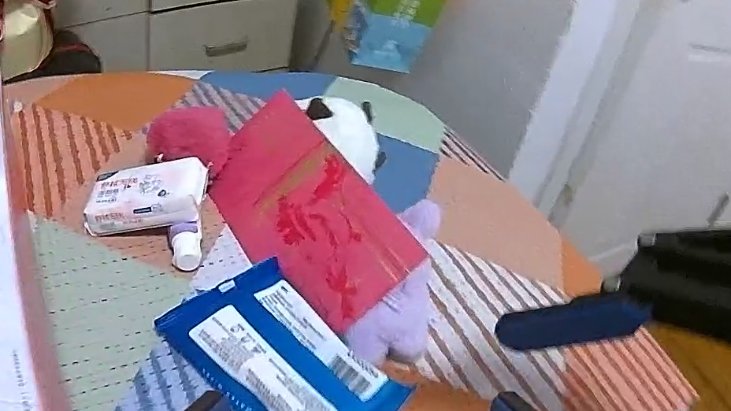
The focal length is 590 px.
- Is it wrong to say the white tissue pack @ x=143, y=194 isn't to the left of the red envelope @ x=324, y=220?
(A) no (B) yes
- B
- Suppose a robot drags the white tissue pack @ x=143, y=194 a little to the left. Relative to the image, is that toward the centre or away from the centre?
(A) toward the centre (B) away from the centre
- B
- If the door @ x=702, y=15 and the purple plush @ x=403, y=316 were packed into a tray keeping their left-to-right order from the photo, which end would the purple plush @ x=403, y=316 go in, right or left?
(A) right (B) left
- B
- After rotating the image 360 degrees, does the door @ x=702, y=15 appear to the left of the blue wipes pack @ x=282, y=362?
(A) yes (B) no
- B
